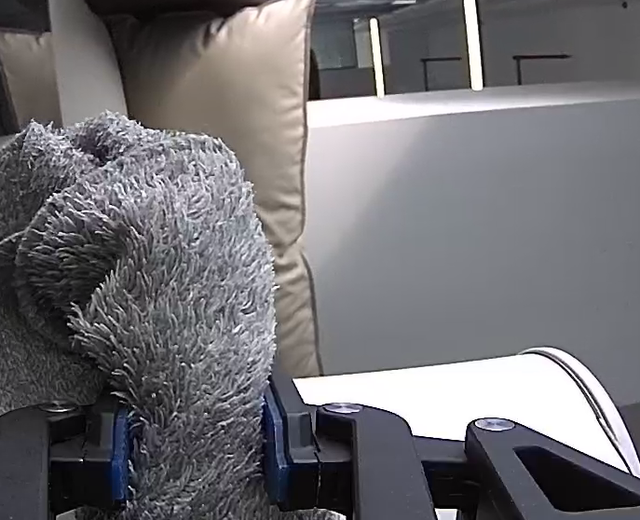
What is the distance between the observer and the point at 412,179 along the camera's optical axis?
6.679 ft

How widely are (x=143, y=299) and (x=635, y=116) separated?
7.683 feet

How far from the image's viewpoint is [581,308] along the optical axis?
7.688ft

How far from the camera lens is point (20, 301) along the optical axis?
113 mm

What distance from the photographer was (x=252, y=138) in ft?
4.354

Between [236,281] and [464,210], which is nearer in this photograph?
[236,281]

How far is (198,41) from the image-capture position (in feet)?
4.232

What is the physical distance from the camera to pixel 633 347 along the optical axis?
2.473 metres

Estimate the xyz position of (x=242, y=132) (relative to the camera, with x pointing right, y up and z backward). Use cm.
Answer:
(-14.7, 24.4, -131.9)

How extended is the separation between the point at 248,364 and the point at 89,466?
0.104ft

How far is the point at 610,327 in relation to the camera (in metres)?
2.408

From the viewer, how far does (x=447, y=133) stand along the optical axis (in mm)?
2006

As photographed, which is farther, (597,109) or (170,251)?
(597,109)

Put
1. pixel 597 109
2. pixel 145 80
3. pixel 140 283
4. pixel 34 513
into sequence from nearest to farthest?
pixel 34 513 < pixel 140 283 < pixel 145 80 < pixel 597 109

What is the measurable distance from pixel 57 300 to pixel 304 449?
0.155 ft

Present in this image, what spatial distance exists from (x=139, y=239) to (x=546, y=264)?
227.3 centimetres

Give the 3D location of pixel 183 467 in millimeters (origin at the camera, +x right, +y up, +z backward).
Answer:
(-21, -34, -108)

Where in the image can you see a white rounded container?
[575,391]
